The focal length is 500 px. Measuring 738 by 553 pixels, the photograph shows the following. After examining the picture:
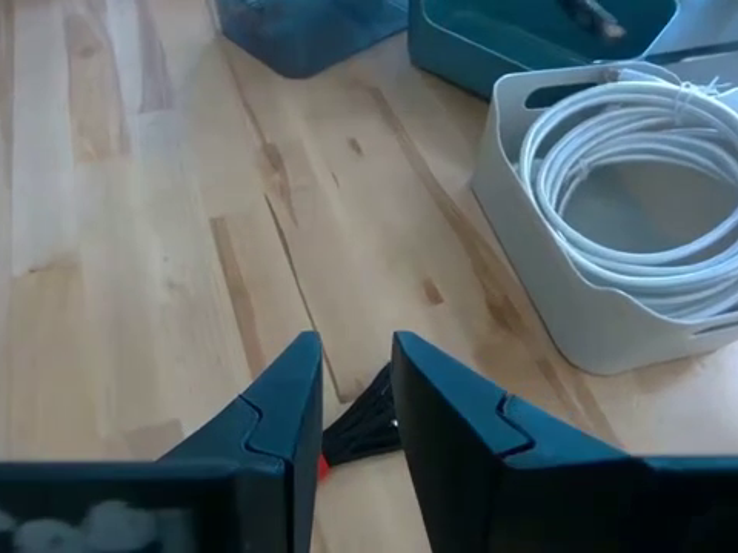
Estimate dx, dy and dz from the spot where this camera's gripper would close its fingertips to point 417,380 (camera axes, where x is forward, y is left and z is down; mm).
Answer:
(-16, -9, 1)

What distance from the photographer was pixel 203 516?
35 mm

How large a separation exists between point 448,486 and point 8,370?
0.29 m

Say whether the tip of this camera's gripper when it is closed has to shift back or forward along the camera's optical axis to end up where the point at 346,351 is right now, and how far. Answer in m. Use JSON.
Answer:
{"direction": "forward", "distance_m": 0.193}

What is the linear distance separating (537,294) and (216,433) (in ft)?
0.97

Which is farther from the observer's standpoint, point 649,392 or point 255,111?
point 255,111

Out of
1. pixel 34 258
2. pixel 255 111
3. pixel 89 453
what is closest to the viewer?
pixel 89 453

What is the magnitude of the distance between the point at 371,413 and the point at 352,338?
0.172 feet

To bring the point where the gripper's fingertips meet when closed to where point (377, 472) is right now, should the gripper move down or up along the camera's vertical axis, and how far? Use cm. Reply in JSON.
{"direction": "down", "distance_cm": 8.6}

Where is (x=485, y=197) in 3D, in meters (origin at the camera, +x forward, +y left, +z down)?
(0.369, -0.082, -0.057)

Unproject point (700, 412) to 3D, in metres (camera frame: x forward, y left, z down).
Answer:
(0.312, -0.194, 0.080)

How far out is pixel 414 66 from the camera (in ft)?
1.56

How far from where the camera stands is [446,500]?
0.08m

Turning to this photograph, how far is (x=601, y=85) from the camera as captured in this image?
0.35 metres

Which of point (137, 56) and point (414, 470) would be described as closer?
point (414, 470)

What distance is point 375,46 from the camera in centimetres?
48.7

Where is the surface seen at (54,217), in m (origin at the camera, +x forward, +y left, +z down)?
(0.329, 0.220, -0.042)

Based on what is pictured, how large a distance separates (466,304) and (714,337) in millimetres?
135

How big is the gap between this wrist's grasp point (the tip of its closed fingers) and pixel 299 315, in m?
0.21

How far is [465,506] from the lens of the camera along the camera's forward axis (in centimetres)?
7.6

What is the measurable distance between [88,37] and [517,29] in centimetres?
42.2

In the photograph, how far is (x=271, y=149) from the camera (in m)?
0.39

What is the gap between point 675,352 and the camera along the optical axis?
303mm

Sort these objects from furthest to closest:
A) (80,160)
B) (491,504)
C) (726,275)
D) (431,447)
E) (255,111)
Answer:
(255,111) → (80,160) → (726,275) → (431,447) → (491,504)

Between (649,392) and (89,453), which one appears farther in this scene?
(649,392)

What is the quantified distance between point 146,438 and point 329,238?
0.17m

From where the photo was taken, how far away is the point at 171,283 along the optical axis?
31.2 cm
